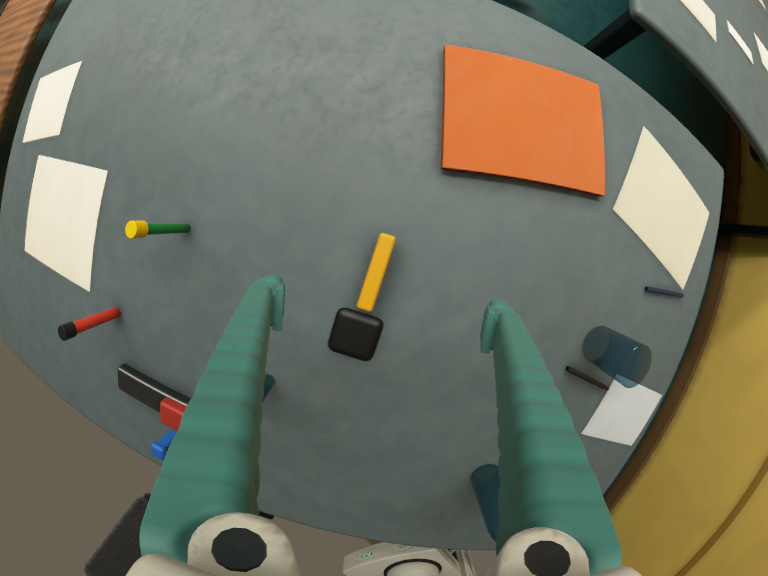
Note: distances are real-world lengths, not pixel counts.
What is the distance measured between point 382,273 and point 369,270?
0.062 feet

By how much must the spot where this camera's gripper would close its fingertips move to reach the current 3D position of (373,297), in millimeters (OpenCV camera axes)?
(-15, -9, 150)

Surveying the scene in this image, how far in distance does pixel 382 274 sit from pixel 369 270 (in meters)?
0.019

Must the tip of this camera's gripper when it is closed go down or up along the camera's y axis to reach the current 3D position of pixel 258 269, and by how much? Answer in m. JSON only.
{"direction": "up", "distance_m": 0.052}

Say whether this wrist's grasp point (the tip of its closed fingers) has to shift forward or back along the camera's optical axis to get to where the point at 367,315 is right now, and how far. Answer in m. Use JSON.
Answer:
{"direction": "forward", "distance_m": 0.186}

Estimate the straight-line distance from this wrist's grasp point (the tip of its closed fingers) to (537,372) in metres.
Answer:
0.182

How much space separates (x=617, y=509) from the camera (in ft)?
4.445

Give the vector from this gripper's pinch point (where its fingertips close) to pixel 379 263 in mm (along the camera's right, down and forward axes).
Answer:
(-7, -57, 142)

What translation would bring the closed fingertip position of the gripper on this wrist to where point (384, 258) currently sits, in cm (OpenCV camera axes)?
(0.0, -6.3, 14.1)

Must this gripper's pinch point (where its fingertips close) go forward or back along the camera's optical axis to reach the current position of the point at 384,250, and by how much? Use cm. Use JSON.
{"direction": "forward", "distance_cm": 13.9}

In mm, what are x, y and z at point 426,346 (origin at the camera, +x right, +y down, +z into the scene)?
(68, 94, 501)

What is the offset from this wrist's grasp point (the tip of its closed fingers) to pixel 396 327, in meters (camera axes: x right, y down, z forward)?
(0.019, 0.040, 0.193)

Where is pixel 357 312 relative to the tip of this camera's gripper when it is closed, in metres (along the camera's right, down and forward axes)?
(-0.041, 0.016, 0.185)

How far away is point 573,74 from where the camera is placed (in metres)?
0.419

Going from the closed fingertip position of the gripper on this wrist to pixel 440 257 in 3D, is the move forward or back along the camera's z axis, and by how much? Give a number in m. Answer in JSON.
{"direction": "forward", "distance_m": 0.175}

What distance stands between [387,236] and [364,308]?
108mm

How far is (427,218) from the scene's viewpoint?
18.36 inches

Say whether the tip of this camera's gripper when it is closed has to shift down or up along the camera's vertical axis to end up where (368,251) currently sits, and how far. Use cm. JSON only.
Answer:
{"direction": "up", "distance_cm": 7.7}

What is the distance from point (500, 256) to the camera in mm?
478

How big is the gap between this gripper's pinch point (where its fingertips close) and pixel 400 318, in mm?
194
